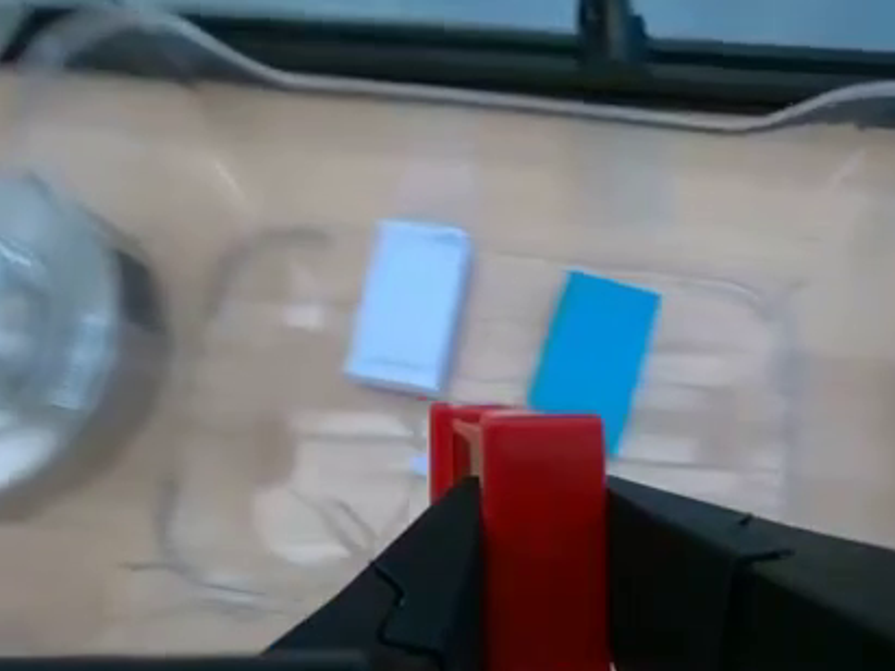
A hand sweeping in sideways from the right side of the frame would come level with which one first, the white block @ (410, 303) or the blue block @ (593, 358)? The blue block.
Imagine walking toward the camera from a point far beyond both objects along its line of sight. Which would you reach second, the blue block @ (593, 358) or the red clip? The red clip.
Does moving the blue block @ (593, 358) rightward, as the camera sees it, eat into the gap between it and the white block @ (410, 303)? No.
